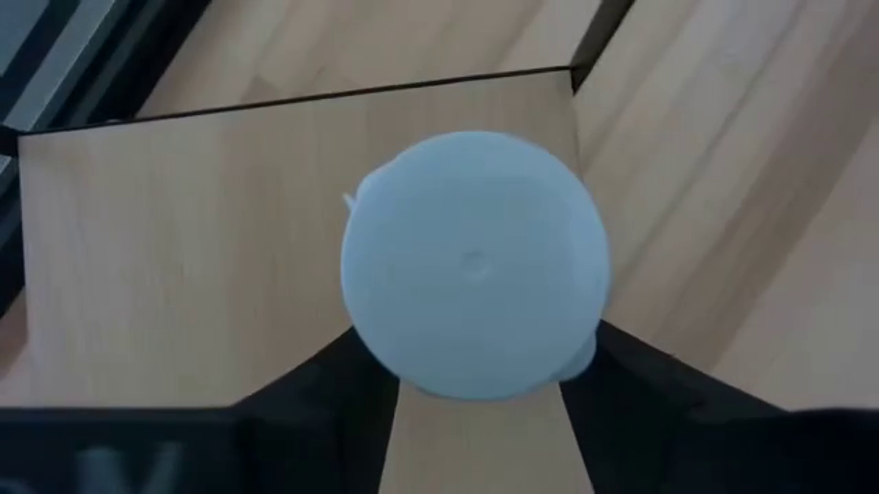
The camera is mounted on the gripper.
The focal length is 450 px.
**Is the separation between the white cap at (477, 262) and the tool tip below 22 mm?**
No

